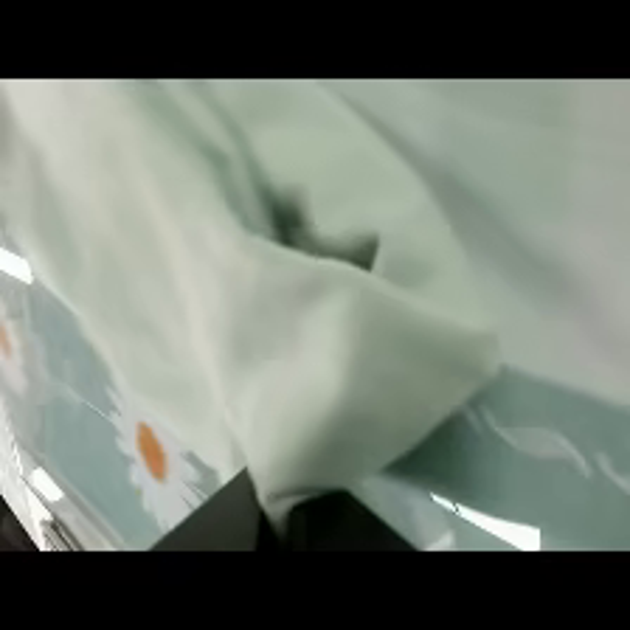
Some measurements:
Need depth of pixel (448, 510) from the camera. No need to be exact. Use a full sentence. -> Relative to the camera, pixel (448, 510) sits at a depth of 213 millimeters.
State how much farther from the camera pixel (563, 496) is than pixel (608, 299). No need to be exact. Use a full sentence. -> Pixel (563, 496) is farther from the camera than pixel (608, 299) by 30 millimeters.
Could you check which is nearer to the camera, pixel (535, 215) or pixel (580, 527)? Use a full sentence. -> Of pixel (535, 215) and pixel (580, 527), the lower depth value goes to pixel (535, 215).
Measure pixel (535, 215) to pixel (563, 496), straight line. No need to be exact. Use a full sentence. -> distance from pixel (535, 215) to pixel (563, 496) is roughly 78 millimeters
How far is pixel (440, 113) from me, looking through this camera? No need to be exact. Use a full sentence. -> The range from the camera to pixel (440, 113) is 166 millimeters.
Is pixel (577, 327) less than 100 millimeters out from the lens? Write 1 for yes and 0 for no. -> 0
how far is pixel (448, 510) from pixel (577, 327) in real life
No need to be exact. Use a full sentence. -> Between pixel (577, 327) and pixel (448, 510), the distance is 84 millimeters.
